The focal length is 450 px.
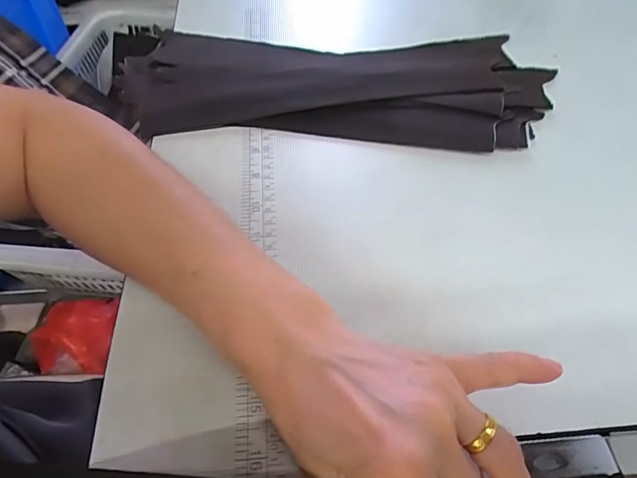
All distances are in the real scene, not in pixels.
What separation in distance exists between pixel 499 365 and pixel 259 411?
0.372 feet

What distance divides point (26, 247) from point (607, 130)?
50.6 centimetres

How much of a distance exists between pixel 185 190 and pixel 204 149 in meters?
0.10

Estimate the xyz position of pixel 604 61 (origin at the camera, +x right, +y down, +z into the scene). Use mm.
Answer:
(265, -165, 418)

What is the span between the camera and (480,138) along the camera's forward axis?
0.33 meters

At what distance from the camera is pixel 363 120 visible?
33.4 cm

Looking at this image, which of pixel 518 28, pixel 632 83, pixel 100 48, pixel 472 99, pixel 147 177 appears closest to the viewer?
pixel 147 177

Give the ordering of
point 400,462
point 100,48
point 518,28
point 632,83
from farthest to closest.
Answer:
point 100,48 → point 518,28 → point 632,83 → point 400,462

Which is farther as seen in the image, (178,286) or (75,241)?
(75,241)

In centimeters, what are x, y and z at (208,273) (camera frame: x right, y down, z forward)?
(-5.1, 1.6, 21.0)

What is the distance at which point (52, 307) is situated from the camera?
800 millimetres

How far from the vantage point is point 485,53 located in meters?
0.41

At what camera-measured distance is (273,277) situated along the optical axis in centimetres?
21.4

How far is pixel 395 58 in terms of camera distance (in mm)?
399

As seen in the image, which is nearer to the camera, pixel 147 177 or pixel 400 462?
pixel 400 462

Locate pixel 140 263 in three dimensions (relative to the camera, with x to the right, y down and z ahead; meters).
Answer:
(-0.088, 0.012, 0.222)

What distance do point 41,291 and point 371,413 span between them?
1.680 feet

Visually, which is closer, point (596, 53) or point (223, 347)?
point (223, 347)

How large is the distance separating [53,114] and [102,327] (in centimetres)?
64.9

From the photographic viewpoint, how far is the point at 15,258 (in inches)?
15.61

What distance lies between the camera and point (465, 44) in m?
0.42

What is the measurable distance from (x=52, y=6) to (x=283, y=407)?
79.9 centimetres

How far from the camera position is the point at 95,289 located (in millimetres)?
486
